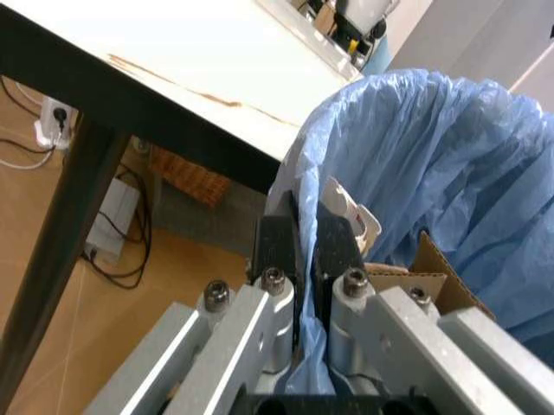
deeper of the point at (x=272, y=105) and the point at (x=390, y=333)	the point at (x=272, y=105)
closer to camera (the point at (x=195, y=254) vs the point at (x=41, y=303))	the point at (x=41, y=303)
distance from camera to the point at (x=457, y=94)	17.4 cm
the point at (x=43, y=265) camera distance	32.8 cm
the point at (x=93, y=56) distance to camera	18.5 cm
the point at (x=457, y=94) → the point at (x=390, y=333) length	15.3 cm
